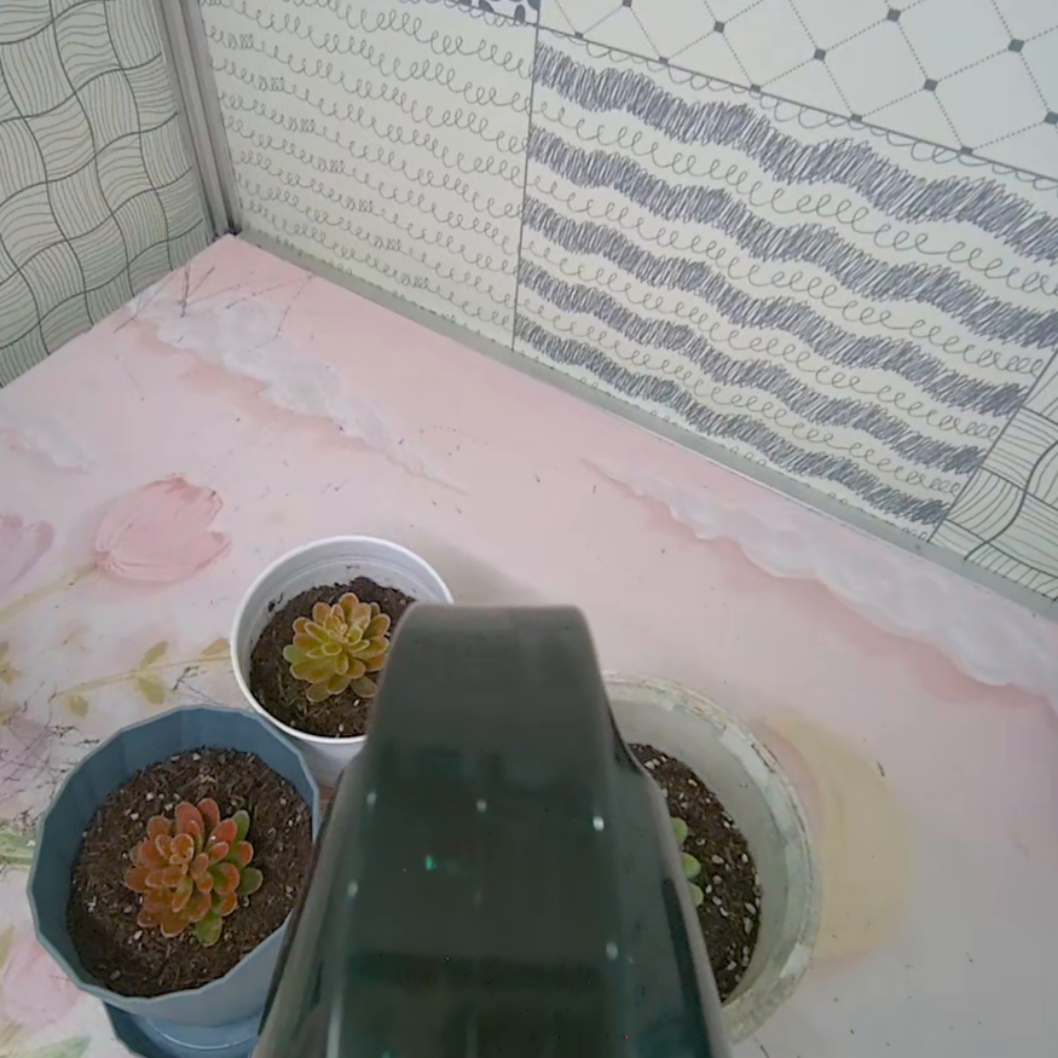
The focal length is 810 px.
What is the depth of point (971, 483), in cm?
62.8
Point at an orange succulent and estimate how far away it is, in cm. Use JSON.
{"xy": [190, 878], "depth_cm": 39.7}
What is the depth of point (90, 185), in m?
0.81
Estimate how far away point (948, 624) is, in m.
0.62
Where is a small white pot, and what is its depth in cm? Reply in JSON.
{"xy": [328, 560], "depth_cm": 50.7}
